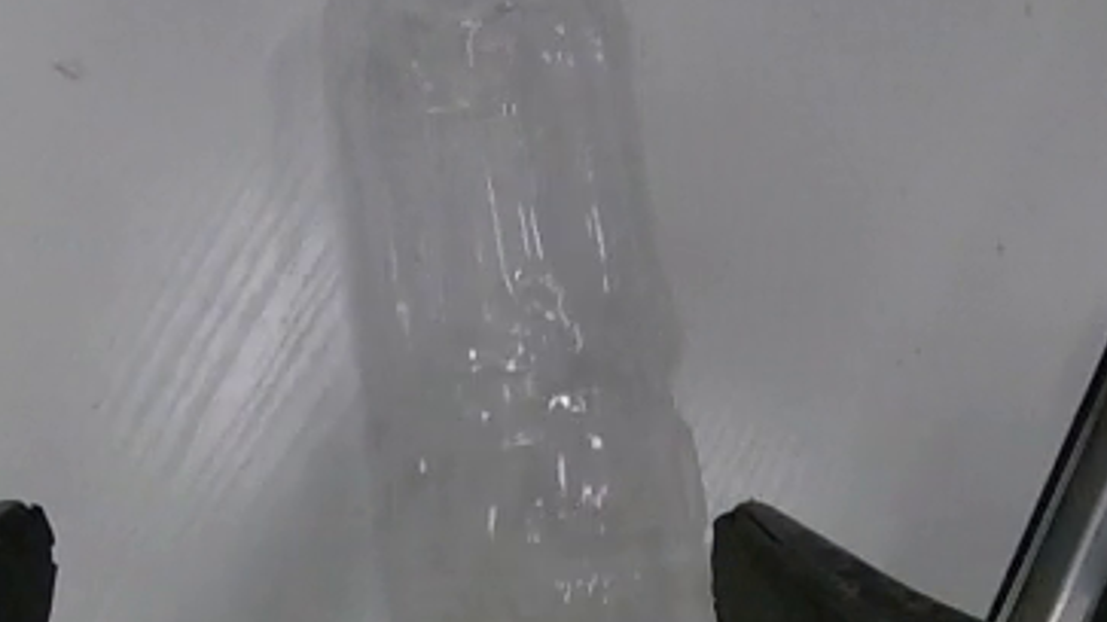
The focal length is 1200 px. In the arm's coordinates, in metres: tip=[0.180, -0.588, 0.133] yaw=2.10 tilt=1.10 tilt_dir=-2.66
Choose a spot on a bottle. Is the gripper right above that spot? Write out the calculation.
Bottle: pixel (538, 501)
Spot straight below the gripper: (353, 569)
Gap right in the image ≈ 0.031 m
Gap up in the image ≈ 0.009 m
Image right, in the arm's axes = (cos(yaw), sin(yaw)) = (cos(2.10), sin(2.10)) = (-0.505, 0.863)
Image up, in the arm's axes = (-sin(yaw), cos(yaw)) = (-0.863, -0.505)
Move = gap right × image right + gap up × image up = 0.031 × (-0.505, 0.863) + 0.009 × (-0.863, -0.505) = (-0.023, 0.022) m
New position = tip + move = (0.180, -0.588) + (-0.023, 0.022) = (0.157, -0.566) m
Distance to move = √((-0.023)² + 0.022²) = 0.032 m
Lined up (within 0.02 m)? 0.032 ≥ 0.02, so no
